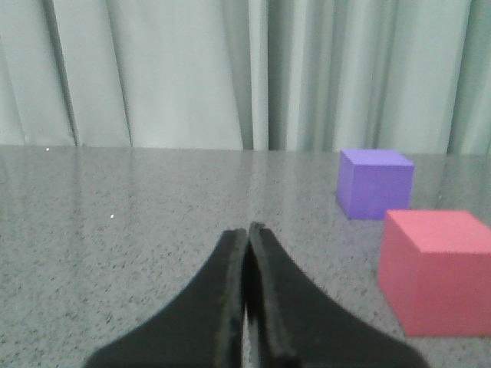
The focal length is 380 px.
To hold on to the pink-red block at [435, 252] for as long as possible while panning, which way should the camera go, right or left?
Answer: right
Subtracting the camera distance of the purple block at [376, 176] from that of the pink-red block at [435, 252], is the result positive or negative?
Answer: negative
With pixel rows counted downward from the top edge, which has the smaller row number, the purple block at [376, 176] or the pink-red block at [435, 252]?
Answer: the purple block
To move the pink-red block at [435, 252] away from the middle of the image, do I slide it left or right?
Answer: right
